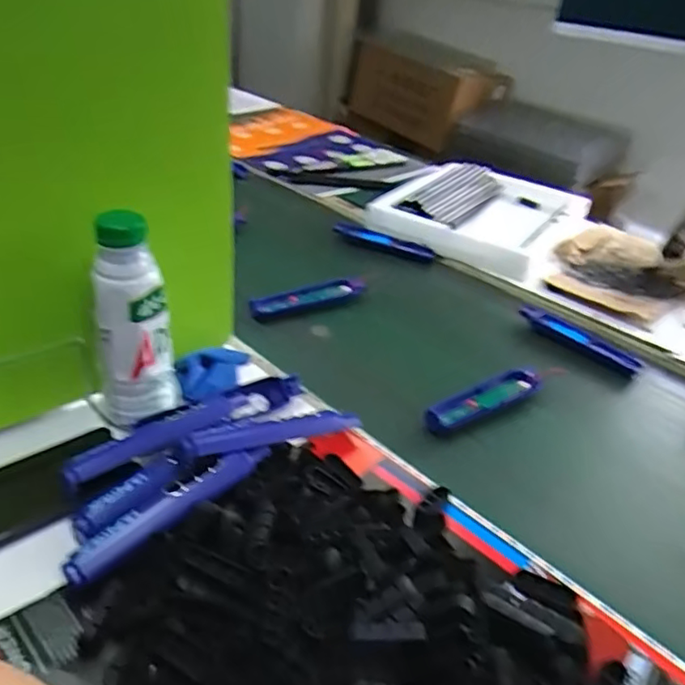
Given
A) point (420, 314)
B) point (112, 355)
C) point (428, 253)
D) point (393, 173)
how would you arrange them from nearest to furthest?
1. point (112, 355)
2. point (420, 314)
3. point (428, 253)
4. point (393, 173)

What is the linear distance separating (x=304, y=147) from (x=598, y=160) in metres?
1.605

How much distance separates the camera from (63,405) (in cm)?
57.7

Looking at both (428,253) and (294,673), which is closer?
(294,673)

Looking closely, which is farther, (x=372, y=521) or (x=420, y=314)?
(x=420, y=314)

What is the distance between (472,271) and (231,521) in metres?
0.632

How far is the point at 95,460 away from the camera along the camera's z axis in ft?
1.592

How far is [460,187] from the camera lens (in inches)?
46.67

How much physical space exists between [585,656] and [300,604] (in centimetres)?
19.4

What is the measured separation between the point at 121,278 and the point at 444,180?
84.6cm

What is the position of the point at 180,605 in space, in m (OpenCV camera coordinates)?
(-0.104, 0.168, 0.384)

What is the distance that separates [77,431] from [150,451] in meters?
0.093

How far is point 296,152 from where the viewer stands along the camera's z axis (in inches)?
57.10

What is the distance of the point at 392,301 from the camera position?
0.843 m

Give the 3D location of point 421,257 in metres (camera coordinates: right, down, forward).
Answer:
(0.130, -0.139, 0.986)

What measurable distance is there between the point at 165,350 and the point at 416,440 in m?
0.266

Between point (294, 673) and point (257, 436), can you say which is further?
point (257, 436)

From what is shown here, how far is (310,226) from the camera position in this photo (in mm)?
1035

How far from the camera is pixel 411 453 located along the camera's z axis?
0.612m

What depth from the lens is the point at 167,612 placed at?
38.2 centimetres

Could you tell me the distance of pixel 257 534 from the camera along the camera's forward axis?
42.4 centimetres

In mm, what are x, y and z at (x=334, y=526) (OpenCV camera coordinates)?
(-6, 134, 434)

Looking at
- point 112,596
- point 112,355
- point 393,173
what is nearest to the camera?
point 112,596
